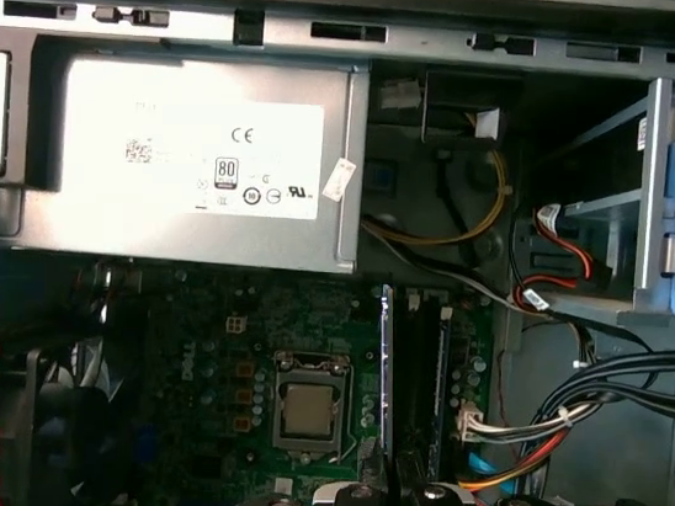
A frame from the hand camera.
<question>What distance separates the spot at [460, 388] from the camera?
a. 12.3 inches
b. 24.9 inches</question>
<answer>a.</answer>
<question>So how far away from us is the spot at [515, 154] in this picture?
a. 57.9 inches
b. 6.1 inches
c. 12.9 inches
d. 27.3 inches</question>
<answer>c.</answer>
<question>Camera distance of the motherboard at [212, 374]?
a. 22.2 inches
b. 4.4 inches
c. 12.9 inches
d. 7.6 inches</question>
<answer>c.</answer>
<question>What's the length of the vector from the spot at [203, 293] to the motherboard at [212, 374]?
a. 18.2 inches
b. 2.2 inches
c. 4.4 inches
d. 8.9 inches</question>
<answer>b.</answer>
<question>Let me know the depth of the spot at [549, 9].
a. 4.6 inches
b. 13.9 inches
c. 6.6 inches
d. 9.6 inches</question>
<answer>c.</answer>
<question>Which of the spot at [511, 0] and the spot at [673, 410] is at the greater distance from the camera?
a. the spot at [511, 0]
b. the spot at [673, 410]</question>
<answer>b.</answer>
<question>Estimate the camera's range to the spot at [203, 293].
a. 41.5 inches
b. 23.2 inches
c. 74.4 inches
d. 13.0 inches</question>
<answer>d.</answer>
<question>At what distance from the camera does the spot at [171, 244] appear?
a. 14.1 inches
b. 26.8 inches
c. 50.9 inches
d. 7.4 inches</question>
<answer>d.</answer>
